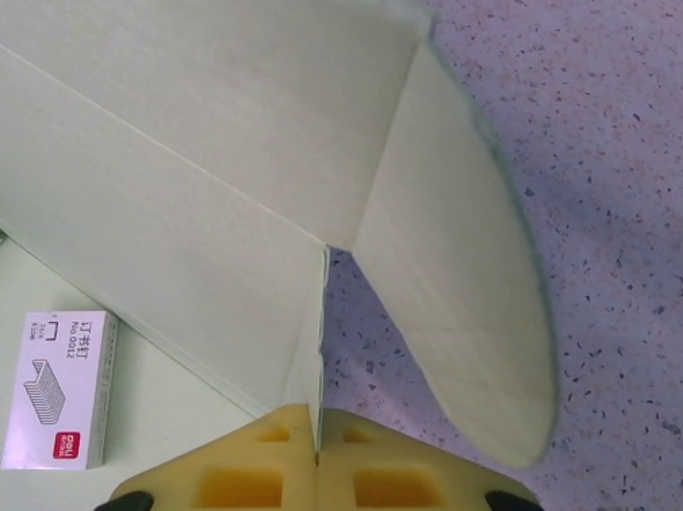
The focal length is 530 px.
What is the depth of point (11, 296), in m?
0.212
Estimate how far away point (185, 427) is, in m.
0.196
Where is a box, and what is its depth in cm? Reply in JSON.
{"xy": [56, 430], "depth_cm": 18.1}
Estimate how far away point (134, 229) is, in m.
0.134
